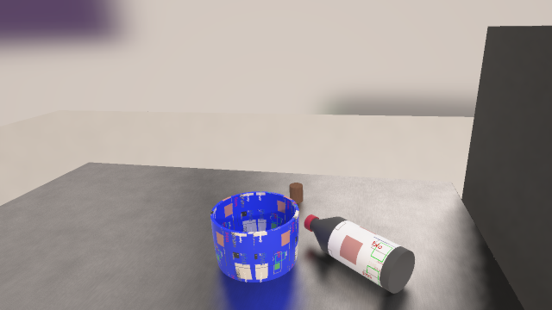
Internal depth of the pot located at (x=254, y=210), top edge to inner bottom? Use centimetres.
8.6 cm
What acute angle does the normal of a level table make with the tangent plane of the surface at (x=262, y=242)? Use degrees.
1°
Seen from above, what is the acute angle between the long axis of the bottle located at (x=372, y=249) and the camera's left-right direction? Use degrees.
52°
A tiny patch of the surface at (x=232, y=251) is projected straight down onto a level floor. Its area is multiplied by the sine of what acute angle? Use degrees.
2°
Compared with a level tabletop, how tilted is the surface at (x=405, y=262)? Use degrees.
90°
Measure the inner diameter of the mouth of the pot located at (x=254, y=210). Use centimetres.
14.2 cm
